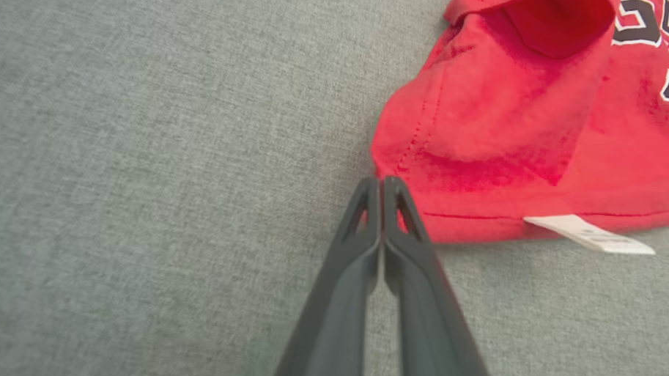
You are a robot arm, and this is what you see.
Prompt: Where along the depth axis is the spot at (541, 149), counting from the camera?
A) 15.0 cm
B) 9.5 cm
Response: A

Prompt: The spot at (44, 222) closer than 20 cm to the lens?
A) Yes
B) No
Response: A

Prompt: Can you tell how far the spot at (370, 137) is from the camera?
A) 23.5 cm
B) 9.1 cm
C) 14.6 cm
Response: C

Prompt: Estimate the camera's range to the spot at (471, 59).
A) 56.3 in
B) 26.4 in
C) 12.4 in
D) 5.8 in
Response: D

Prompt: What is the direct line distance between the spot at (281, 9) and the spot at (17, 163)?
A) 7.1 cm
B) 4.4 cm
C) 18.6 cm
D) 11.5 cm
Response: D

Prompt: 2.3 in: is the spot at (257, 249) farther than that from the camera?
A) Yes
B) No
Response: A

